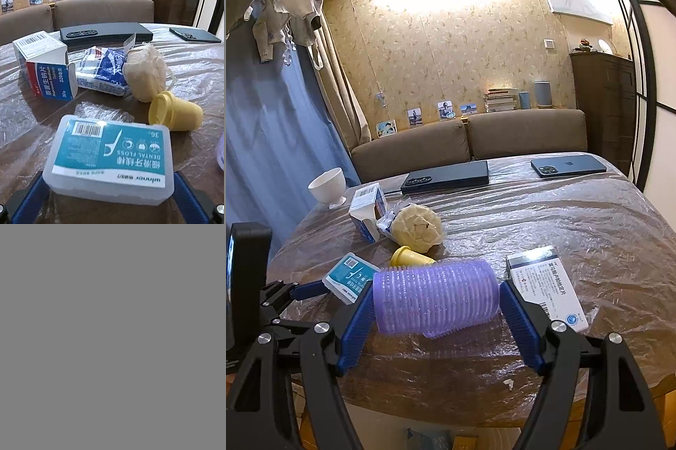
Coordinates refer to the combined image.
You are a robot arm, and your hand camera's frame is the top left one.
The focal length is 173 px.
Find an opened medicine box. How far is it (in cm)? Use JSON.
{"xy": [45, 70], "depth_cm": 14.4}
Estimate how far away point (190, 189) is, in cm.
8.6
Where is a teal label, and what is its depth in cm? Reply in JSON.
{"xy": [111, 157], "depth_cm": 10.2}
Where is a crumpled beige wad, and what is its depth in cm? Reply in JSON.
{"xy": [145, 73], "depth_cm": 13.8}
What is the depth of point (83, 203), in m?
0.11
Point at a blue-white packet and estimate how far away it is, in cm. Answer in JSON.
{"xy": [101, 70], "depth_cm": 16.7}
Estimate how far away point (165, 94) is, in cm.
13.3
